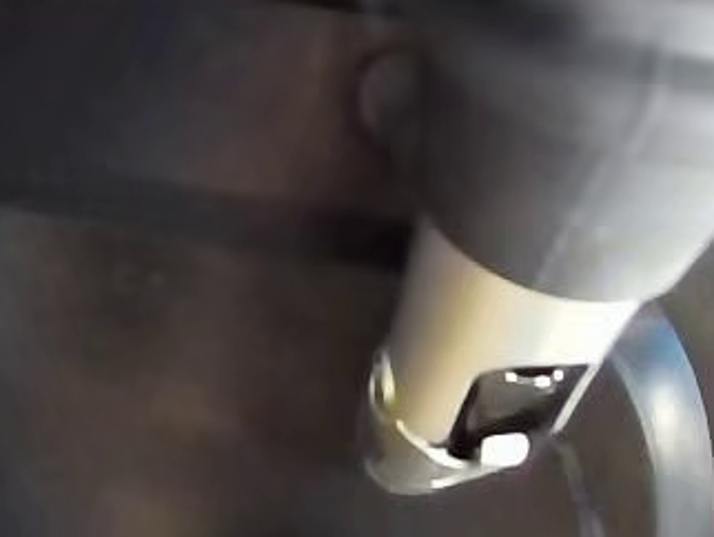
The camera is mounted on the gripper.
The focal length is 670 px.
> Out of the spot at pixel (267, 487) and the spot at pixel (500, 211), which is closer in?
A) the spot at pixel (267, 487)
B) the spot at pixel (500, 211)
B
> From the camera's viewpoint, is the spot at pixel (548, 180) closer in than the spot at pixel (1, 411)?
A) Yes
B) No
A
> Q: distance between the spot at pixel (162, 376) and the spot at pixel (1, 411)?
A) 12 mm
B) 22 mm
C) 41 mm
C
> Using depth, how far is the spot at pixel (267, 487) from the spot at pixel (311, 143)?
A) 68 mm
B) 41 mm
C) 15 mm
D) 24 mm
A
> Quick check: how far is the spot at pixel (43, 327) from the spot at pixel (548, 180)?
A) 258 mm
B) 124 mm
B
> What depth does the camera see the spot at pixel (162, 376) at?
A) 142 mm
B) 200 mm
A
